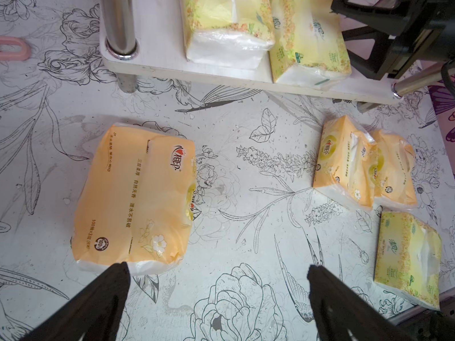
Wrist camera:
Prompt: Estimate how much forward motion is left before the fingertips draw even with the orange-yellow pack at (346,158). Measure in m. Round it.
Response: 0.23 metres.

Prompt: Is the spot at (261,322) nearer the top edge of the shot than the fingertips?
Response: No.

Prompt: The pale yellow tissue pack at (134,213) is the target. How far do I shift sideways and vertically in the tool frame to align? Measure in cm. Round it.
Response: Left 8 centimetres; down 3 centimetres.

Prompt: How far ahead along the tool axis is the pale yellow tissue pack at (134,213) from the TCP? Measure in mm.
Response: 82 millimetres.

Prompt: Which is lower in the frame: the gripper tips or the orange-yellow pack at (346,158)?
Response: The gripper tips.

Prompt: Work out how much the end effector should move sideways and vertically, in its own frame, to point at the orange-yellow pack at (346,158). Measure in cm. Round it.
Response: Right 21 centimetres; down 4 centimetres.

